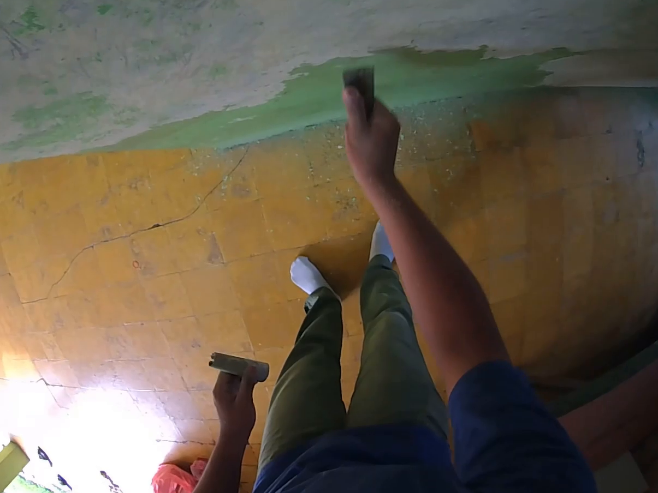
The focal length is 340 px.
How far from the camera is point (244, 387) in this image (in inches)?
18.02

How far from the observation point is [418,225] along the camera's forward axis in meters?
0.374

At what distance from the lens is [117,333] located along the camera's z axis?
1321 mm

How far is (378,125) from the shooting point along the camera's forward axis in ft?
1.258

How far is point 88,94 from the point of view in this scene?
8.31 inches

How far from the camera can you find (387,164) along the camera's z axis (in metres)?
0.403

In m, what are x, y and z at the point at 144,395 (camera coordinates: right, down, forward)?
(-0.936, 0.801, 1.441)

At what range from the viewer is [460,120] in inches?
41.70

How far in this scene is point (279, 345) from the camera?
4.376ft

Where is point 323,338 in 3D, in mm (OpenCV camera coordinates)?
(-12, 272, 970)

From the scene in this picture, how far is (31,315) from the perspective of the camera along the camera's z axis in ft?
4.306

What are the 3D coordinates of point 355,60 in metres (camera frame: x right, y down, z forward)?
(0.042, -0.231, 0.374)

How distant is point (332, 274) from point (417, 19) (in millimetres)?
1006
